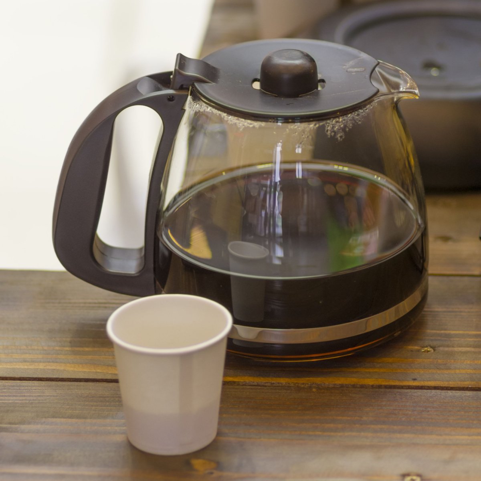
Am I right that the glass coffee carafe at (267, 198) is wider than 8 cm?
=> yes
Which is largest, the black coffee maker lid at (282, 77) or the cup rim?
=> my pick is the black coffee maker lid
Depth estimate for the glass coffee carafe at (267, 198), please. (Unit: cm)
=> The glass coffee carafe at (267, 198) sits about 55 cm away.
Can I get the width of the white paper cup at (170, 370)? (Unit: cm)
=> Maybe 5 cm.
